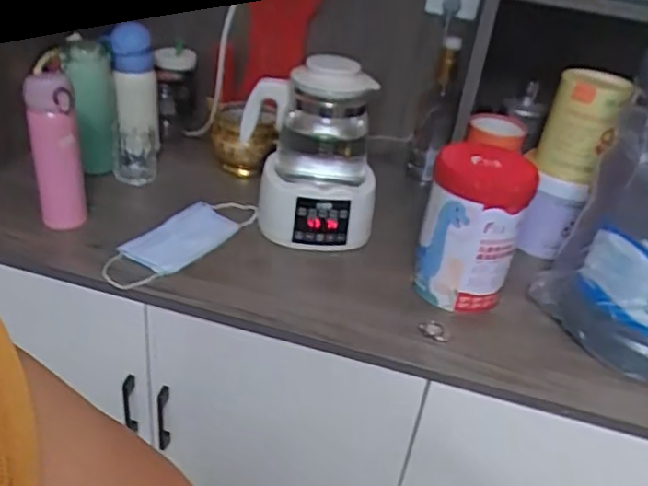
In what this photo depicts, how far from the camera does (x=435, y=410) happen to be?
2.542 ft

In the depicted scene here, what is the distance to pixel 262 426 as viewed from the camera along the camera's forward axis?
87.2 centimetres

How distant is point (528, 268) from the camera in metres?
0.950

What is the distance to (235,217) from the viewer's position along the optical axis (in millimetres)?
1000

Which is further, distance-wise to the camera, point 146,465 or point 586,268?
point 586,268

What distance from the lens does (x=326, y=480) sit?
895 mm

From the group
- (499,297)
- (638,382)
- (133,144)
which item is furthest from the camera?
(133,144)

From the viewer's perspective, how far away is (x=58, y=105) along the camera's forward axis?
0.778 meters

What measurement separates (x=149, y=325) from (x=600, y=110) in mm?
668

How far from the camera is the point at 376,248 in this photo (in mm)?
926

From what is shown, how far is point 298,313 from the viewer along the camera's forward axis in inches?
31.39

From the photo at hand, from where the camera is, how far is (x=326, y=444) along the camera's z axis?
860 millimetres

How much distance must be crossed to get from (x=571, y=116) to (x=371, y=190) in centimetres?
29.7

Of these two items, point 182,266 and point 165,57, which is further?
point 165,57

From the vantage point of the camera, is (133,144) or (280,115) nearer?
(280,115)

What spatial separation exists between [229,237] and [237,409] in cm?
24.6

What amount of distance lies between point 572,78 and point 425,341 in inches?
18.06

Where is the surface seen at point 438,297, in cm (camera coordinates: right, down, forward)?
(15.5, 7.4, 83.8)

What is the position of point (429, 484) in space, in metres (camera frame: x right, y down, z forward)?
(0.145, 0.332, 0.851)

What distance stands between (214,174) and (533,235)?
1.825 feet

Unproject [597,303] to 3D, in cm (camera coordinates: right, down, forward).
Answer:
(33.0, 7.3, 74.7)

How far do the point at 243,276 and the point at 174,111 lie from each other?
1.559 ft

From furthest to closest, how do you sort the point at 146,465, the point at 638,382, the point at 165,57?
the point at 165,57, the point at 638,382, the point at 146,465
